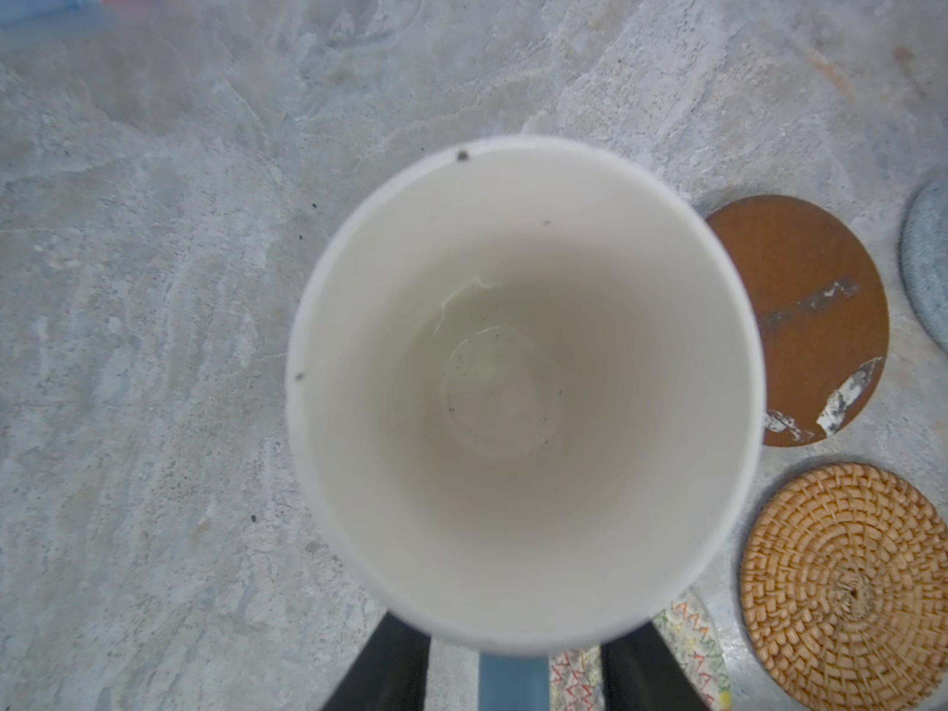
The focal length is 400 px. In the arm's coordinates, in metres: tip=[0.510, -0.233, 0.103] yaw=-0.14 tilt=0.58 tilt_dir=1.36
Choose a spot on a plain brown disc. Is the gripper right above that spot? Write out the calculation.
Plain brown disc: pixel (807, 270)
Spot straight below the gripper: (504, 595)
Gap right in the picture ≈ 0.145 m
Gap up in the picture ≈ 0.102 m
Picture right, in the arm's axes = (cos(yaw), sin(yaw)) = (cos(-0.14), sin(-0.14)) = (0.990, -0.140)
Picture up, in the arm's axes = (-sin(yaw), cos(yaw)) = (0.140, 0.990)
Move = gap right × picture right + gap up × picture up = 0.145 × (0.990, -0.140) + 0.102 × (0.140, 0.990) = (0.158, 0.081) m
New position = tip + move = (0.510, -0.233) + (0.158, 0.081) = (0.668, -0.152) m
Distance to move = √(0.158² + 0.081²) = 0.178 m
Lined up (within 0.02 m)? 0.178 ≥ 0.02, so no
